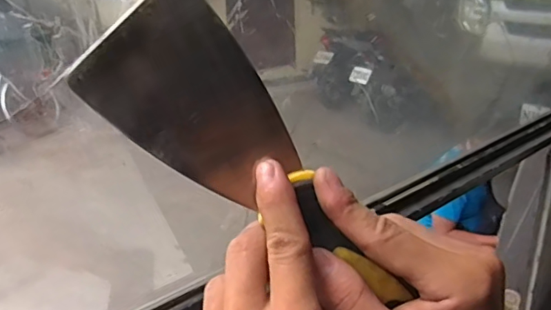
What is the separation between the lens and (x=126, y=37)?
0.21 metres

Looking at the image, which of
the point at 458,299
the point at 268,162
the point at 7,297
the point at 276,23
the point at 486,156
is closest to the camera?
the point at 458,299

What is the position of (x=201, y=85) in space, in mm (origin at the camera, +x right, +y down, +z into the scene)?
(-32, -29, 221)

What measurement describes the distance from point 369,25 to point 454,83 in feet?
0.68

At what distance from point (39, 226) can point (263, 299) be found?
0.74m

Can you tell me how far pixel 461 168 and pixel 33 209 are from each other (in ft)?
2.14

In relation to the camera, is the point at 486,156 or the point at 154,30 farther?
the point at 486,156

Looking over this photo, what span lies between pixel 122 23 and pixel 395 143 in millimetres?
1014

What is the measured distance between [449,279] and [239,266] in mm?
84

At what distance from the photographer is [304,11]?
1.15 metres

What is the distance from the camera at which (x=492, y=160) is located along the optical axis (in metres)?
0.62

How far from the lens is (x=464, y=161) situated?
0.59m

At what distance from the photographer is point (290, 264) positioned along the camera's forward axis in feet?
0.66

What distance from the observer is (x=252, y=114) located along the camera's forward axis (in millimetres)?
226

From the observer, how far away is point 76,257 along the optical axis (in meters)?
0.84

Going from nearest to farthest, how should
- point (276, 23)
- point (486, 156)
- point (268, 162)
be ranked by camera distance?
1. point (268, 162)
2. point (486, 156)
3. point (276, 23)

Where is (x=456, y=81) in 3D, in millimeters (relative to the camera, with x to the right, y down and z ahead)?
(331, -133, 962)

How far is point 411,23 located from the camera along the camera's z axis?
0.98 metres

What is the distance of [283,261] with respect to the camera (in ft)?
0.67

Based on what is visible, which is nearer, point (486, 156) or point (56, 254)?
point (486, 156)

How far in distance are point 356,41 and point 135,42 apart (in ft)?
3.04

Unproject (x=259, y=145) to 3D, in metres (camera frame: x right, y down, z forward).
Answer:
(-0.007, -0.004, 0.229)

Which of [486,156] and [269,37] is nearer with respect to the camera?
[486,156]
